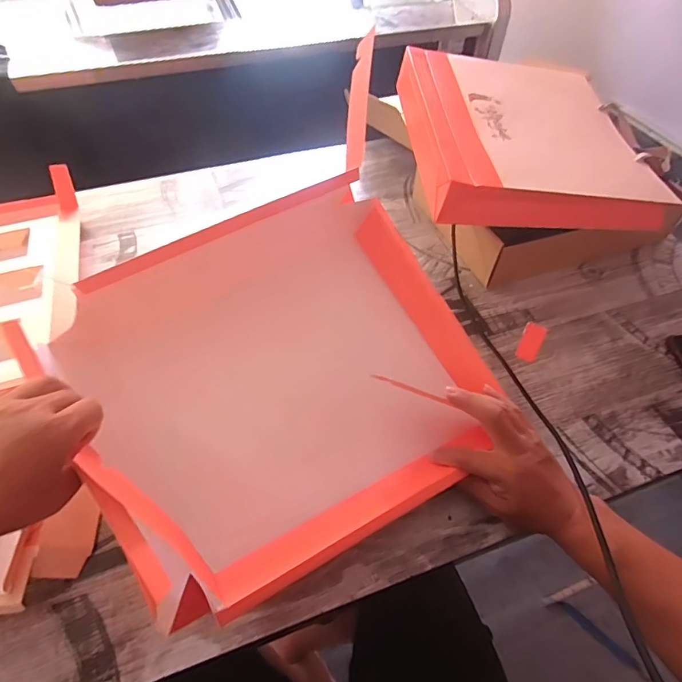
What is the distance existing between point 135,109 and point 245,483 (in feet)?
6.082

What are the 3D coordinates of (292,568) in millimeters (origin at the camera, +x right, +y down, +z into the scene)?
(-44, 203, 403)

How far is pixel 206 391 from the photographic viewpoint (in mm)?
542

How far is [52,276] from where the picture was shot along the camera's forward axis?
2.154 ft

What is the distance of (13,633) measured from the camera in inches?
16.24

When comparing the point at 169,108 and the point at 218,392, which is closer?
the point at 218,392

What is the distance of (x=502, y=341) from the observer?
0.630 metres

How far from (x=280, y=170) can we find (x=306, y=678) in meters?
0.953

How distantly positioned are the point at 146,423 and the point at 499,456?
37.8 centimetres

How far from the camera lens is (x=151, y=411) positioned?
51.0cm

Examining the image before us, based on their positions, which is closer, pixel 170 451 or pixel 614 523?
pixel 614 523

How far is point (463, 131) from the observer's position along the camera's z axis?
65.9 centimetres

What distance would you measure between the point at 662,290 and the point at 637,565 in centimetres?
46.8

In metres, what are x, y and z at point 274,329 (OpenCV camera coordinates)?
(-0.084, -0.014, 0.567)

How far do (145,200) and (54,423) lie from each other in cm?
59.9

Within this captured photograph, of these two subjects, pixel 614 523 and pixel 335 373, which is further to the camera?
pixel 335 373

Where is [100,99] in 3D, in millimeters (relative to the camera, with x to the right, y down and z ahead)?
(-955, -959, 1792)

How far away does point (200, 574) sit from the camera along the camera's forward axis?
37.5 cm

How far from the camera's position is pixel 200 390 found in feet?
1.767

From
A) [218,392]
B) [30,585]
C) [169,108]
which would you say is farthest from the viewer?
[169,108]

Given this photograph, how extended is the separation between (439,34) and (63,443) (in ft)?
4.559

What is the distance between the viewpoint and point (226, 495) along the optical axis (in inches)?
20.65

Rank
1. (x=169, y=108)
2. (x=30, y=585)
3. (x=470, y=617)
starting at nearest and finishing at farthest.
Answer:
(x=30, y=585) < (x=470, y=617) < (x=169, y=108)
